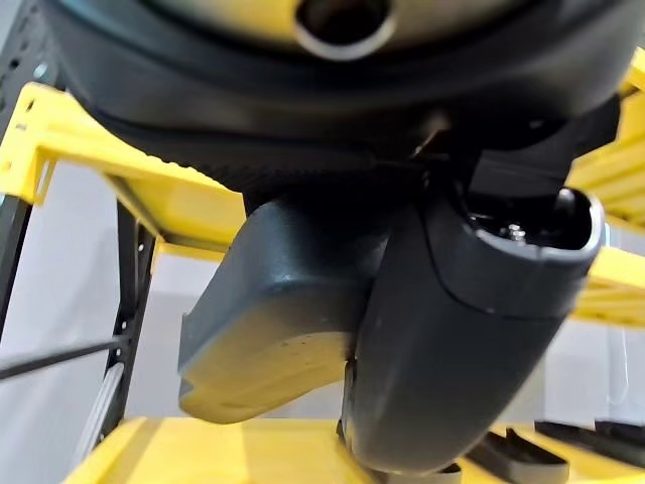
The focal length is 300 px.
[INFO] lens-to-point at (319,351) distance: 10.1 cm
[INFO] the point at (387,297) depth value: 7.4 cm
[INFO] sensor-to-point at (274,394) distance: 13.8 cm
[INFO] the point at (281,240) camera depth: 8.4 cm
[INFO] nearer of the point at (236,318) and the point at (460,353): the point at (460,353)
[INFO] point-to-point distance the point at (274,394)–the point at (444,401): 8.8 cm
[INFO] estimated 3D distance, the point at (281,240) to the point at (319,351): 4.1 cm
